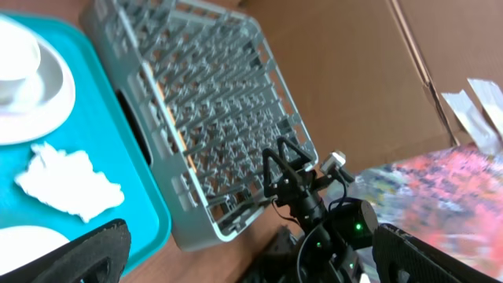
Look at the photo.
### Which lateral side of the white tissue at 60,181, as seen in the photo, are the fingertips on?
right

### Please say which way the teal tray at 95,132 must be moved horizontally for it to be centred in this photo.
right

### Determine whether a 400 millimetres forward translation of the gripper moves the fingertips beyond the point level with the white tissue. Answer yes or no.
Yes

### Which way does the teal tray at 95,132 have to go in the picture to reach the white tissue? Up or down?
down

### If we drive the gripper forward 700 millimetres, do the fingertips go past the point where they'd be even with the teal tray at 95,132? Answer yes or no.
Yes

